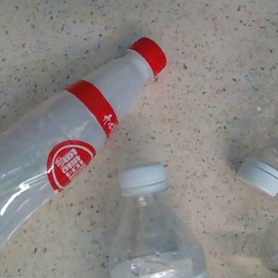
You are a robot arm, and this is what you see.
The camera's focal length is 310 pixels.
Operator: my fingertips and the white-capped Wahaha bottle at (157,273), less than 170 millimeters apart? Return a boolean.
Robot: True
